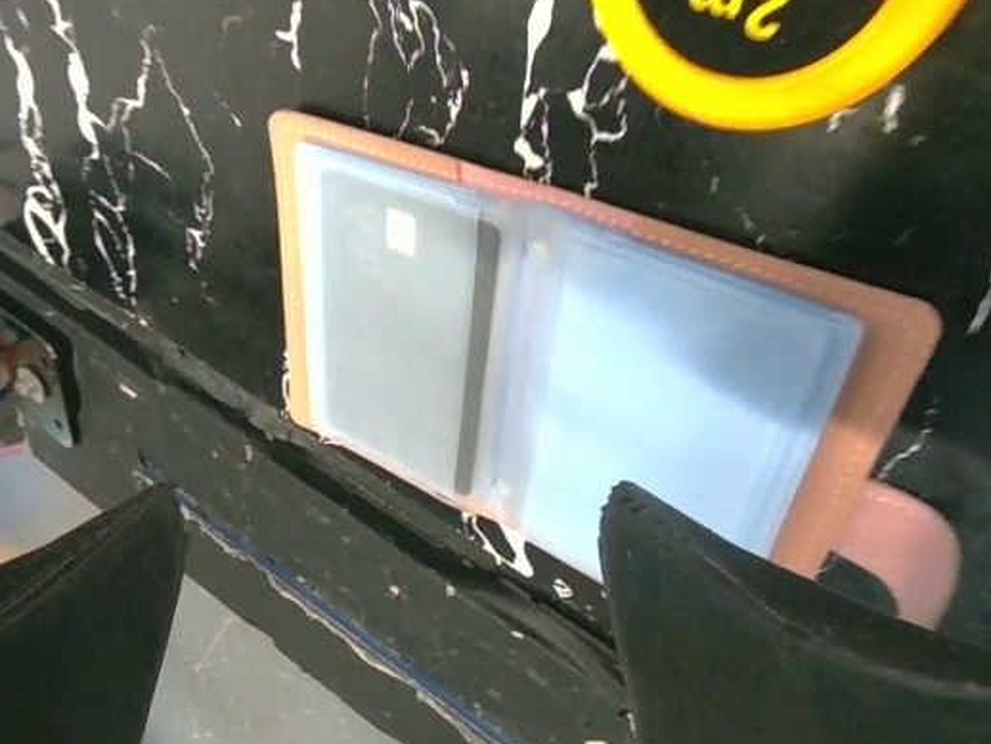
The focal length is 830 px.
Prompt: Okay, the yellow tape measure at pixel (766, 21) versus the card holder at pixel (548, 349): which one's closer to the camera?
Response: The yellow tape measure is closer to the camera.

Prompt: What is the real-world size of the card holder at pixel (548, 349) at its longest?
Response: It's about 15.7 cm long.

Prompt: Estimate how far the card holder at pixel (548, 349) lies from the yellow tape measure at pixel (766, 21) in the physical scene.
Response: Looks like 8.8 cm.

